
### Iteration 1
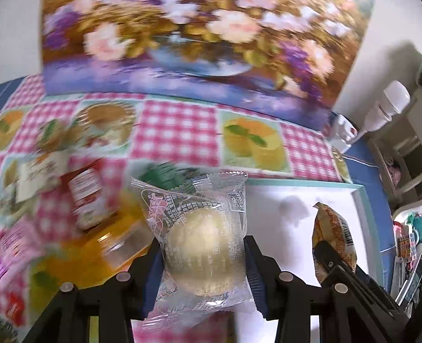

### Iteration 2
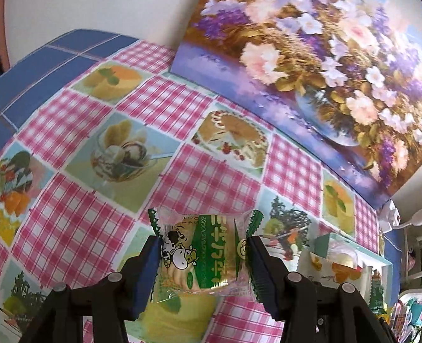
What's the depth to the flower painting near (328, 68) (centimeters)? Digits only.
25.2
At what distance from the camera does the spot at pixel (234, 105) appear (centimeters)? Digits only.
34.7
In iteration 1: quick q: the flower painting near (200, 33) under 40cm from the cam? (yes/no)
Yes
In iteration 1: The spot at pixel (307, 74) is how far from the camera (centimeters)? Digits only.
28.7
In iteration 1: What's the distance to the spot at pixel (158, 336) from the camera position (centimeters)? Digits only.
13.9
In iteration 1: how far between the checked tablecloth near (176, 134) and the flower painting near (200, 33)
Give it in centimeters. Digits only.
16.6
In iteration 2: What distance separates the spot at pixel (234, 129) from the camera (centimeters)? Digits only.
30.9
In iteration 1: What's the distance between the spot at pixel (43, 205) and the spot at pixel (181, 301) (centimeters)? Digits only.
20.9
